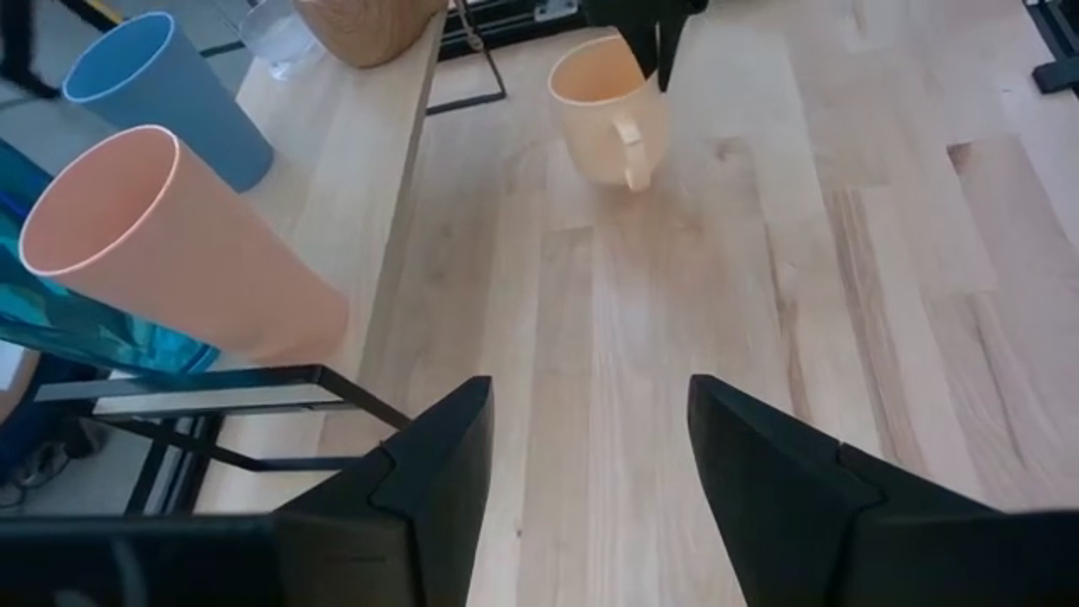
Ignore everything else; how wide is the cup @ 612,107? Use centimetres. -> 8.5 cm
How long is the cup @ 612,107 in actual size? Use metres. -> 0.130 m
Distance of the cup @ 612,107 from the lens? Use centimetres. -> 39.8 cm
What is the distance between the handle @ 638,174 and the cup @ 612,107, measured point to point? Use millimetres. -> 61 mm
